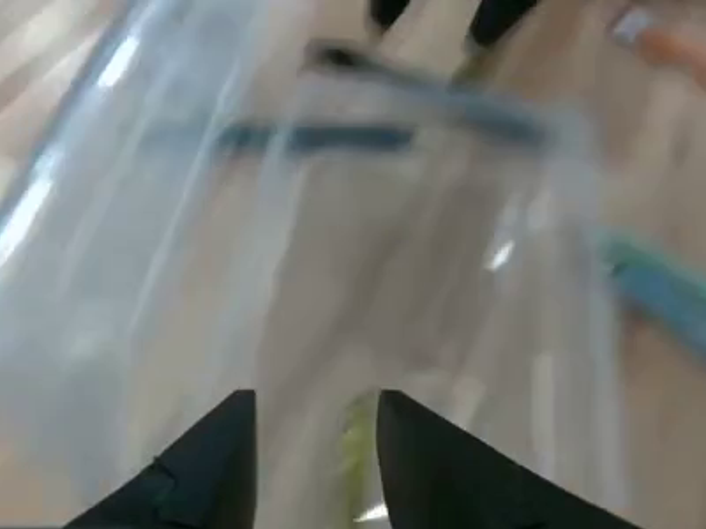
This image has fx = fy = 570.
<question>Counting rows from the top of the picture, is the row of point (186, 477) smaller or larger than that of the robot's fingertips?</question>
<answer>Larger</answer>
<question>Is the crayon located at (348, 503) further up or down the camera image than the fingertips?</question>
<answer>Down</answer>
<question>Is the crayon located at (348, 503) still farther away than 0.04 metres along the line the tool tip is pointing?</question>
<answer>Yes</answer>
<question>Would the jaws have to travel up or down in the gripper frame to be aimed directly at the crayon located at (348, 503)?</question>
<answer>Down</answer>
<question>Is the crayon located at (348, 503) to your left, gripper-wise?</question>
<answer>No</answer>
